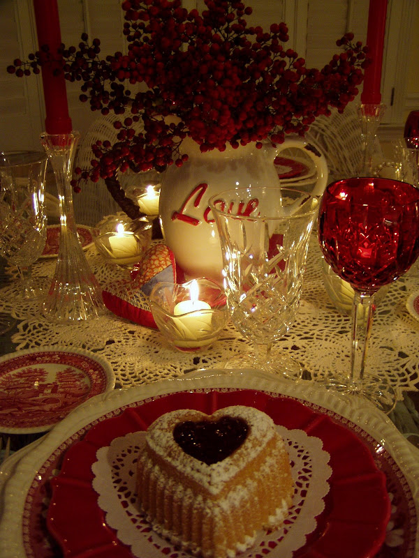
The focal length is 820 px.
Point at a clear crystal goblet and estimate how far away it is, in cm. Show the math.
Position in the image: (264, 267)
Opposite edges: (262, 187), (267, 370)
Span in the image = √((267 - 262)² + (370 - 187)²) = 183 px
Physical span ≈ 18.1 cm
Distance from the camera = focal length × physical span / span in the image = 820 × 18.1 / 183 = 81.1 cm
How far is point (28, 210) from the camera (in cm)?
94.8
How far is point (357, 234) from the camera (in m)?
0.730
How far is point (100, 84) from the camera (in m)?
0.872
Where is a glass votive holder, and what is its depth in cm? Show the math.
Position in the image: (189, 313)
Opposite edges: (149, 298), (224, 326)
Span in the image = √((224 - 149)² + (326 - 298)²) = 80 px
Physical span ≈ 8.2 cm
Distance from the camera = focal length × physical span / span in the image = 820 × 8.2 / 80 = 84.0 cm
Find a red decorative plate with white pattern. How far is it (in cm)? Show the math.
Position in the image: (55, 239)
Opposite edges: (45, 244), (91, 234)
Span in the image = √((91 - 45)² + (244 - 234)²) = 47 px
Physical span ≈ 6.5 cm
Distance from the camera = focal length × physical span / span in the image = 820 × 6.5 / 47 = 113.4 cm
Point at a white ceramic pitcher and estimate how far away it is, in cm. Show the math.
Position in the image: (205, 184)
Opposite edges: (165, 241), (296, 137)
Span in the image = √((296 - 165)² + (241 - 137)²) = 167 px
Physical span ≈ 18.8 cm
Distance from the camera = focal length × physical span / span in the image = 820 × 18.8 / 167 = 92.3 cm
